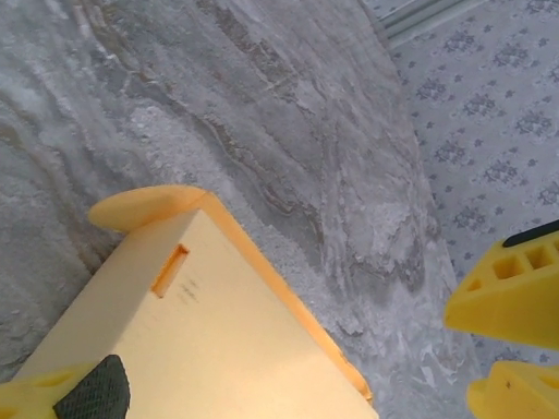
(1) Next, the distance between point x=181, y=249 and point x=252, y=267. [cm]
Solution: 3.4 cm
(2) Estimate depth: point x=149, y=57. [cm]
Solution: 22.0 cm
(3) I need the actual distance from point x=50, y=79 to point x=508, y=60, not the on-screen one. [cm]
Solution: 68.6 cm
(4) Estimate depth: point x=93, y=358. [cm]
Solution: 11.1 cm
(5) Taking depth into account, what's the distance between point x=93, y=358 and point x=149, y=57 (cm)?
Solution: 15.9 cm
